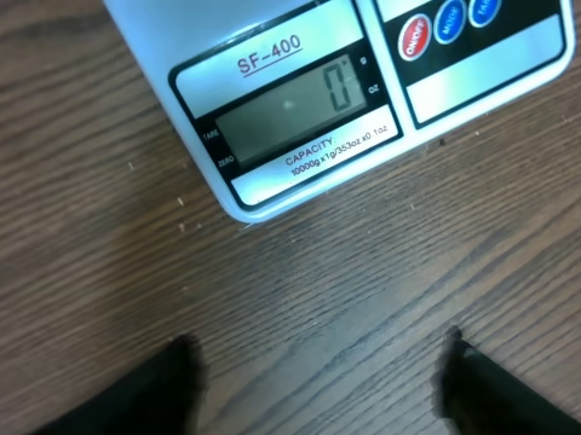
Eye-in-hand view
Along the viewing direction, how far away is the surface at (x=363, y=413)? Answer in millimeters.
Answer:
195 millimeters
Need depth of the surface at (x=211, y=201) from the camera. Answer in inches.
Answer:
6.5 inches
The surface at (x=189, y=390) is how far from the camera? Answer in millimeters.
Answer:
92 millimeters
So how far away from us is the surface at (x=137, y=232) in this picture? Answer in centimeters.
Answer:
16.6 centimeters
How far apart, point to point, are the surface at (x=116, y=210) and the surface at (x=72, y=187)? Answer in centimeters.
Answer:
1.8 centimeters
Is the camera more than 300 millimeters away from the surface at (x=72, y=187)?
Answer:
nope
